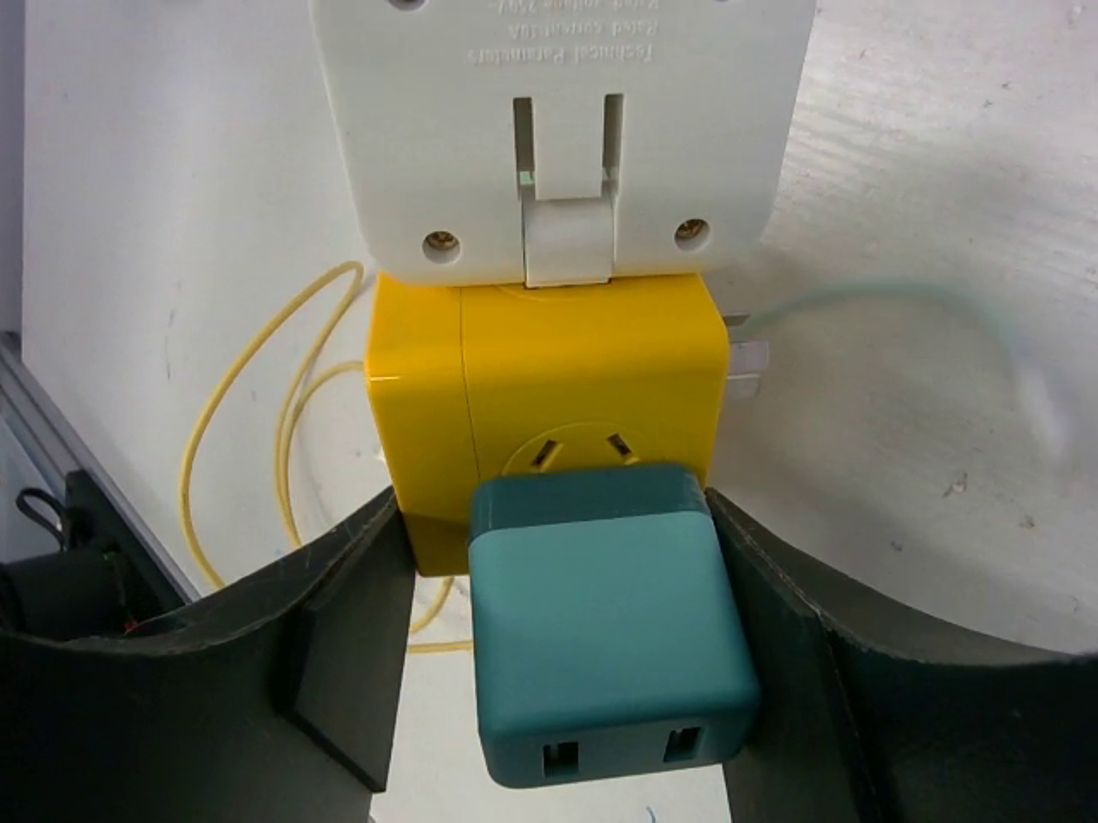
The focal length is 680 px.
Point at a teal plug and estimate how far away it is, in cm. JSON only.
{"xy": [615, 672], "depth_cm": 9.5}
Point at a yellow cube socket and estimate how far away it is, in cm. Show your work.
Location: (493, 381)
Edge pixels: (376, 426), (716, 424)
Apparent span = sqrt((716 - 376)**2 + (426 - 424)**2) = 340 px
Physical span ~ 5.7 cm
Distance from the camera = focal length * physical span / apparent span = 680 * 5.7 / 340 = 11.4 cm
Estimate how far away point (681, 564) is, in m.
0.105
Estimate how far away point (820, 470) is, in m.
0.168
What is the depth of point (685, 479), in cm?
11.7
